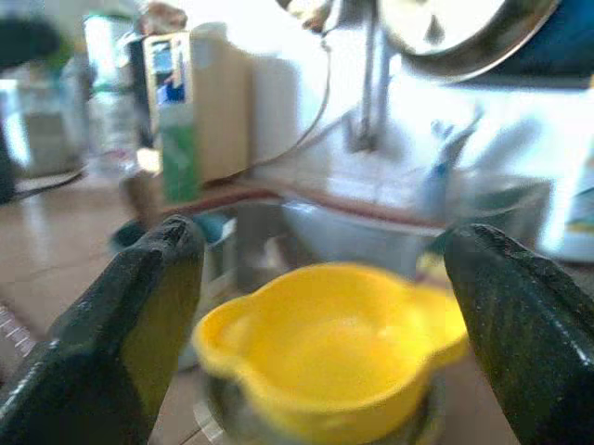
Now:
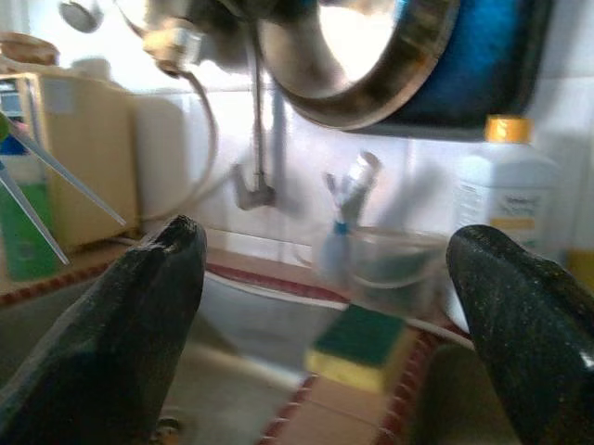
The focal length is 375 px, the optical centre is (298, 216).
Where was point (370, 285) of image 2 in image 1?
[468, 214]
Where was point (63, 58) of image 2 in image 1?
[190, 23]
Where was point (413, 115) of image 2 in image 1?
[518, 67]
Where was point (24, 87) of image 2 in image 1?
[175, 48]
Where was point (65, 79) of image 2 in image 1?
[204, 40]
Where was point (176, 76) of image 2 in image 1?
[314, 34]
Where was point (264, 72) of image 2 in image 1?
[376, 31]
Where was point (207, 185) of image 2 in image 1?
[313, 134]
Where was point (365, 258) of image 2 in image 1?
[464, 191]
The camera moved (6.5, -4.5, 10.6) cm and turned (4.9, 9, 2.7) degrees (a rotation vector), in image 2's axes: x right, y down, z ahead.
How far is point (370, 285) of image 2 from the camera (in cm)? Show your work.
Match in image 1: (468, 214)
Lens distortion: small
Corrected for the turn = (468, 214) rotated by (-4.9, -9, -2.7) degrees = (402, 239)
Disparity in y = 239 − 285 = -46 px
Pixels from centre = 239 − 216 = 23 px
Depth = (focal length × move down − pixels from centre × move ahead) ÷ disparity = (375 × (-4.5) − 23 × 10.6) ÷ (-46) = (-1687.5 − 243.8) ÷ (-46) = -1931.3 ÷ (-46) = 42.0 cm
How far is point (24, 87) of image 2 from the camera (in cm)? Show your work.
Match in image 1: (175, 48)
Lens distortion: small
Corrected for the turn = (175, 48) rotated by (-4.9, -9, -2.7) degrees = (104, 83)
Disparity in x = 104 − 24 = 80 px
Pixels from centre = 104 − 298 = -194 px
Depth = (focal length × move right − pixels from centre × move ahead) ÷ disparity = (375 × 6.5 − (-194) × 10.6) ÷ 80 = (2437.5 − (-2056.4)) ÷ 80 = 4493.9 ÷ 80 = 56.2 cm
